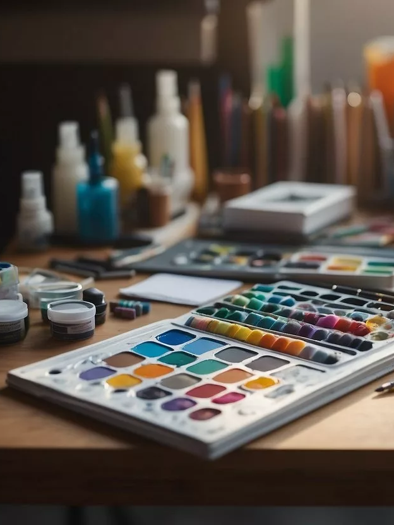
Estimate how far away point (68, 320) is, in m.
0.945
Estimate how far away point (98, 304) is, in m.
1.000
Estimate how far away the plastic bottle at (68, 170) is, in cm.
141.2
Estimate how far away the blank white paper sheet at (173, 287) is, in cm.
112.3
